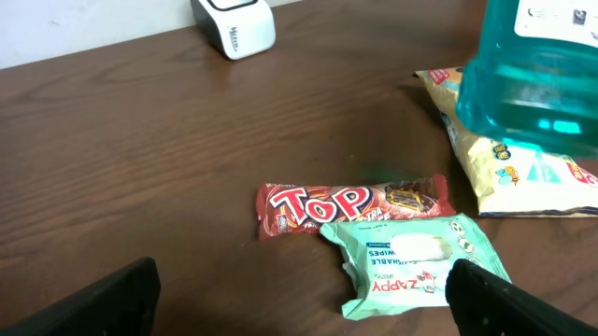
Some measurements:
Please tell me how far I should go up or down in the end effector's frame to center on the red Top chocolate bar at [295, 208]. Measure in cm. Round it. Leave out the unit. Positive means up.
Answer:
-7
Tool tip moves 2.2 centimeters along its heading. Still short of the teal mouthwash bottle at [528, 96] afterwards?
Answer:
Yes
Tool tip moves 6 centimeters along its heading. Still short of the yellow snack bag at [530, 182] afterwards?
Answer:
Yes
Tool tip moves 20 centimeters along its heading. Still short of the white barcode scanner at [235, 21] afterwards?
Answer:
Yes
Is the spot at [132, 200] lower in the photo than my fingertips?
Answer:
No
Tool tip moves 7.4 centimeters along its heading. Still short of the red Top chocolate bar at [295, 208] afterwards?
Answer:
Yes
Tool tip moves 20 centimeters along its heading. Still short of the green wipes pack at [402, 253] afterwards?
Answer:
No
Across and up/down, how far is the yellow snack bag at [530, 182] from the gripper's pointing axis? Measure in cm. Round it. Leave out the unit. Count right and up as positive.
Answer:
19, -4
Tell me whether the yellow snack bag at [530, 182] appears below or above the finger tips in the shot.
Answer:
Above
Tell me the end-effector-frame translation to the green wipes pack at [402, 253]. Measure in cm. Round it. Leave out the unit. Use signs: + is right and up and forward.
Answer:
7, -7, 9
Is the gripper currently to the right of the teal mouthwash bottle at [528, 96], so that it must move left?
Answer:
No
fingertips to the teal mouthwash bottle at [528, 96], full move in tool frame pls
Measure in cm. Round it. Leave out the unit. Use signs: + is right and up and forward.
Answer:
9, 4, 5
